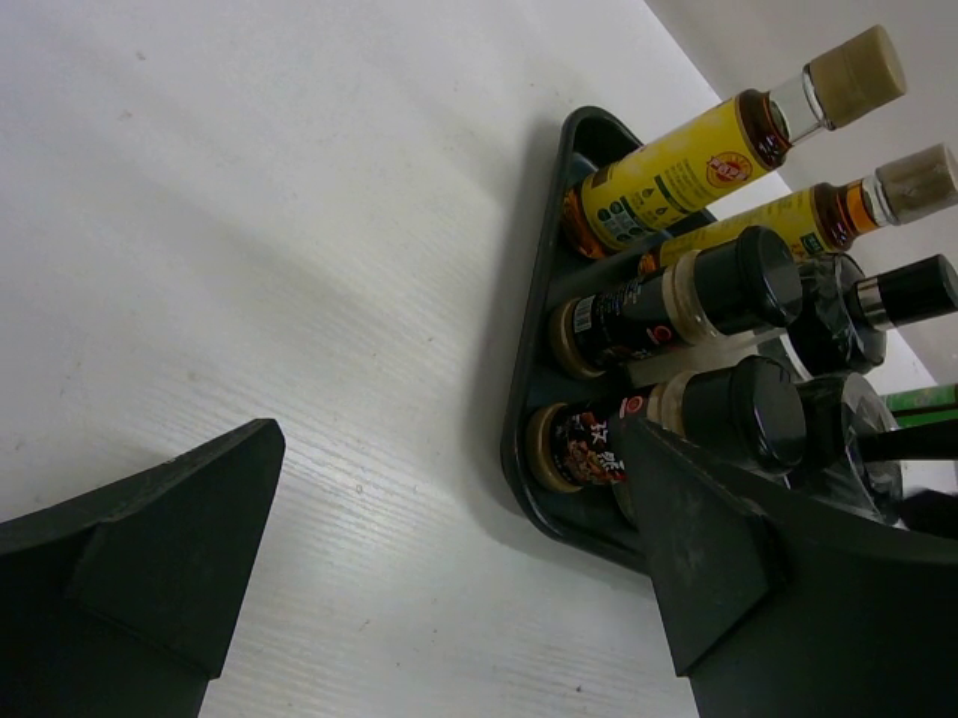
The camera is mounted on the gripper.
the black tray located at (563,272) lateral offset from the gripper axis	Right by 5.5 cm
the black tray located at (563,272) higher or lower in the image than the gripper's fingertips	Higher
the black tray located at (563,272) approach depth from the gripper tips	15.3 cm
